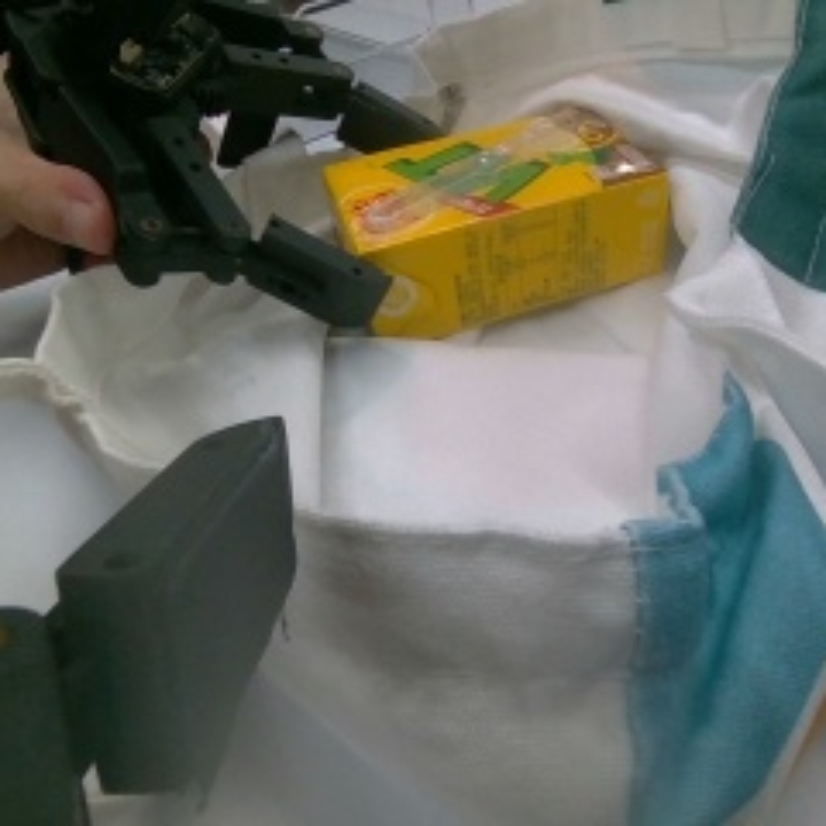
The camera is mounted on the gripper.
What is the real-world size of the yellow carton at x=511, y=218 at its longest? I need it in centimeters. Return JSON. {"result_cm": 10.5}
